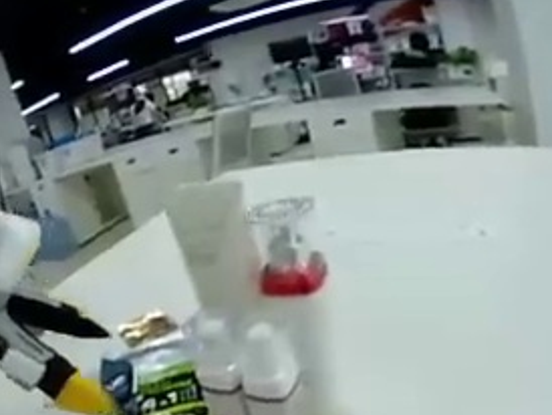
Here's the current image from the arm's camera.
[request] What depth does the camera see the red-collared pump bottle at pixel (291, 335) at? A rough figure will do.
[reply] 24 centimeters.
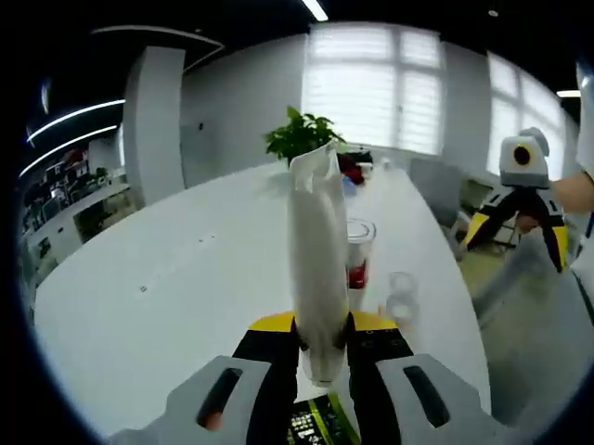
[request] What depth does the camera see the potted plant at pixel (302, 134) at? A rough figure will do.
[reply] 87 centimeters.
